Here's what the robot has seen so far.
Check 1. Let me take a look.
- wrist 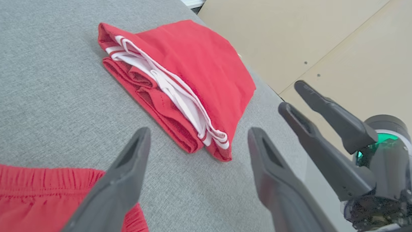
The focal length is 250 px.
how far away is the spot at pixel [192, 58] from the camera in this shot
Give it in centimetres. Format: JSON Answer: {"answer_cm": 30}
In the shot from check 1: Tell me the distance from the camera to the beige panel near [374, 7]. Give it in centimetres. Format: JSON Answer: {"answer_cm": 90}
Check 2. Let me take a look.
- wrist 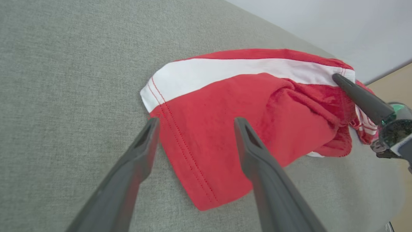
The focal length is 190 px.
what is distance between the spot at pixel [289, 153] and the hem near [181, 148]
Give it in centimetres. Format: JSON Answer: {"answer_cm": 12}
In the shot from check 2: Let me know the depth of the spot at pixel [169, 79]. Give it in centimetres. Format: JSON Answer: {"answer_cm": 17}
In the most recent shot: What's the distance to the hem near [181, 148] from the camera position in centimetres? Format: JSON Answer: {"answer_cm": 16}
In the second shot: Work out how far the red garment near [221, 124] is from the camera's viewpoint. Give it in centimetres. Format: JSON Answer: {"answer_cm": 18}
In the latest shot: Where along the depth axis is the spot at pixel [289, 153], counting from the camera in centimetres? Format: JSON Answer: {"answer_cm": 20}
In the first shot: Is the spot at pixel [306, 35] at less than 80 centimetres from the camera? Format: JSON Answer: {"answer": false}
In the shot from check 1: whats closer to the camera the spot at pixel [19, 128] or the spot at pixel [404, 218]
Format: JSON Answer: {"answer": "spot at pixel [404, 218]"}
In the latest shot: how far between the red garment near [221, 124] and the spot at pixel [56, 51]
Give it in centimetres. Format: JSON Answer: {"answer_cm": 15}
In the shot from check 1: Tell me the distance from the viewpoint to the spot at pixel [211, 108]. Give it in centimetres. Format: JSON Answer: {"answer_cm": 27}
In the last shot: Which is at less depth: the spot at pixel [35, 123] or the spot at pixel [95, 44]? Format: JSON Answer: {"answer": "spot at pixel [35, 123]"}
